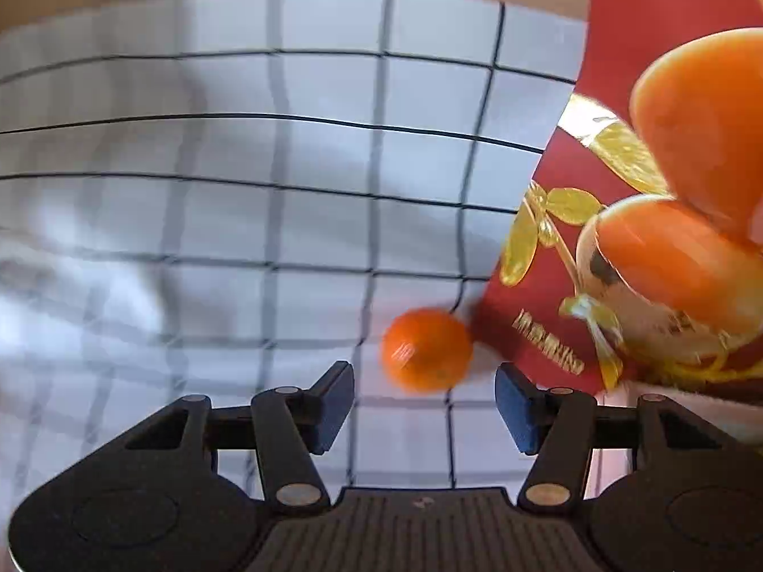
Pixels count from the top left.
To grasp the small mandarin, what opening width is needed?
Around 4.2 centimeters
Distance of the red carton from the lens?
Around 12.3 centimeters
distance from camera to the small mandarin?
Around 18.0 centimeters
